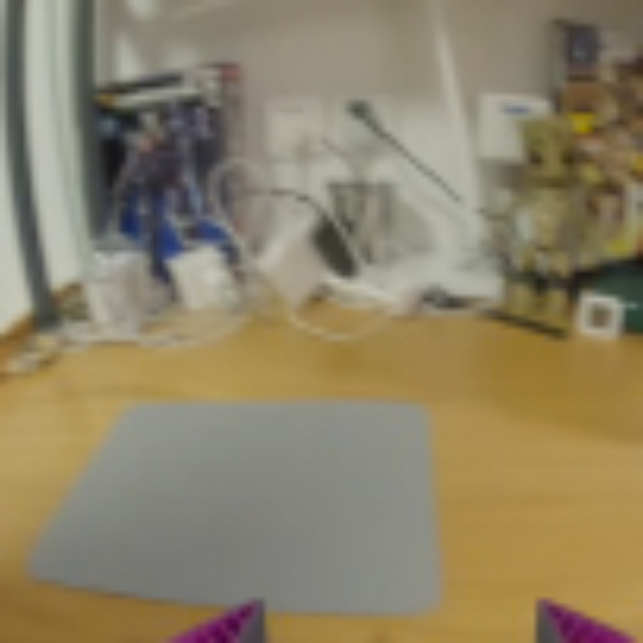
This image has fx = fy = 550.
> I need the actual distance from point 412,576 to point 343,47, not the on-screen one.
about 64.5 centimeters
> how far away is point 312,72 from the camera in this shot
about 69.6 centimeters
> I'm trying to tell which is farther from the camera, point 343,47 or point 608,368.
point 343,47
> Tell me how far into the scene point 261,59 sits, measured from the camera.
about 70.8 centimeters
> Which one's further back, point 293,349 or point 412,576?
point 293,349
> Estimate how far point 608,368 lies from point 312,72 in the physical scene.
about 52.7 centimeters
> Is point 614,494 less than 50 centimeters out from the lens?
yes
